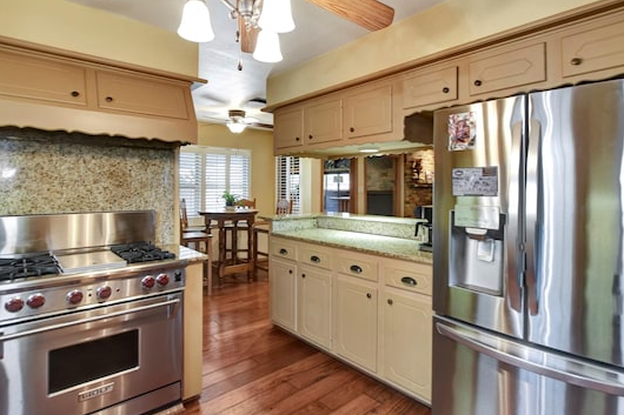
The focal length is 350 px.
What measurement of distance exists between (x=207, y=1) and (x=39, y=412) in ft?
7.76

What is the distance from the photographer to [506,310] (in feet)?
4.97

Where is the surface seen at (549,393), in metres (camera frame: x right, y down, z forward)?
(0.98, 0.76, 1.39)

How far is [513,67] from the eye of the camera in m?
1.74

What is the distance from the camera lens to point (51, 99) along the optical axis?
202cm

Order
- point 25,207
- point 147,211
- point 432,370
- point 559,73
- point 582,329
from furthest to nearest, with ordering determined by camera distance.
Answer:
point 147,211 > point 25,207 > point 432,370 > point 559,73 > point 582,329

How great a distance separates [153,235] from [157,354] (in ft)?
2.91

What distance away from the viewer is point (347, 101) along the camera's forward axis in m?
2.74

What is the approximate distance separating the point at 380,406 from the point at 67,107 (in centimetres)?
258

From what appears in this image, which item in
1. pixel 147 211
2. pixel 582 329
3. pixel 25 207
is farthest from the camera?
pixel 147 211

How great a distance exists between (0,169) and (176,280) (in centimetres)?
121

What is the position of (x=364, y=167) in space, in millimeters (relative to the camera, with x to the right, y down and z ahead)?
(673, -507, 4407)

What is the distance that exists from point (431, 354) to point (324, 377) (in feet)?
2.89

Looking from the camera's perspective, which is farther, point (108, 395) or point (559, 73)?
point (108, 395)

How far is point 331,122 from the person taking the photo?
287 centimetres

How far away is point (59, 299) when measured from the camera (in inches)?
70.1

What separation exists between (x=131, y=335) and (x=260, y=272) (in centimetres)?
365

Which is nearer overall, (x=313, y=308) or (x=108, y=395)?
(x=108, y=395)

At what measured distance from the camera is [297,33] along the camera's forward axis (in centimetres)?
252

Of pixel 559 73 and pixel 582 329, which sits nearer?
pixel 582 329

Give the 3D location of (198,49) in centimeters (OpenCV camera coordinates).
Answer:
(-84, -118, 266)

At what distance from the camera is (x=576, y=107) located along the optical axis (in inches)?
52.4

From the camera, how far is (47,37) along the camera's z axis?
6.86 ft
